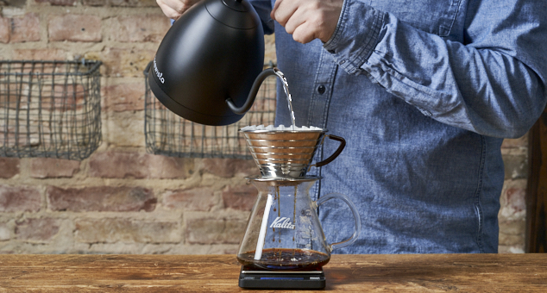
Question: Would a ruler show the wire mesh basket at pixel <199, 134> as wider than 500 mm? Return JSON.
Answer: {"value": false}

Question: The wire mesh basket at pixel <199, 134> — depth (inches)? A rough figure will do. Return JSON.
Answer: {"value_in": 63}

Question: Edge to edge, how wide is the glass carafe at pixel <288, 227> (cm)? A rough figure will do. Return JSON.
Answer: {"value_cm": 14}

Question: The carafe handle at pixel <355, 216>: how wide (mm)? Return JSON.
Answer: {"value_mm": 51}

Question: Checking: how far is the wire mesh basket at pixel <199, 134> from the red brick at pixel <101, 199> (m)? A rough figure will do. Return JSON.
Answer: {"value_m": 0.26}

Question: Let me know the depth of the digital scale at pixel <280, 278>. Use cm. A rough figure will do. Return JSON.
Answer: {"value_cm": 86}

